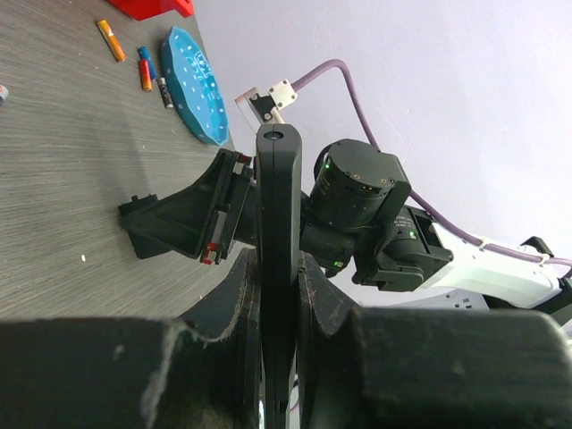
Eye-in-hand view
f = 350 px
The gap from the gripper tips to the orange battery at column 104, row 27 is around 37.3 centimeters.
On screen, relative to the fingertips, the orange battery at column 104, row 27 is higher.
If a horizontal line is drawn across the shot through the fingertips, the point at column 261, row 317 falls below it.
